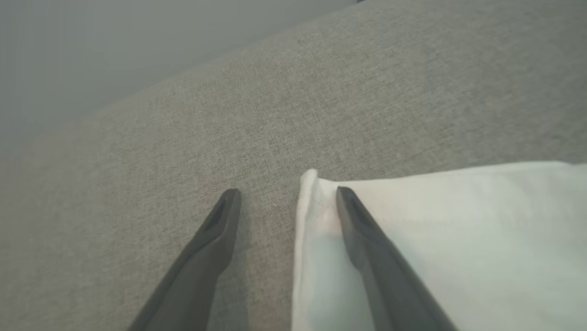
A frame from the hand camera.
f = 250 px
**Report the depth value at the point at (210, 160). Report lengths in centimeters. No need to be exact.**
Its depth is about 12 centimeters.

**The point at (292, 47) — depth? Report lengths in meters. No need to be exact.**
Around 0.15 meters.

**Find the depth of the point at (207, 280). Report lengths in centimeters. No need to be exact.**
The camera is 7 centimeters from the point at (207, 280).

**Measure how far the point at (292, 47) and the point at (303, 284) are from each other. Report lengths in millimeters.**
Looks like 130 millimeters.

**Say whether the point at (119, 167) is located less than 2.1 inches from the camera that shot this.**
No.

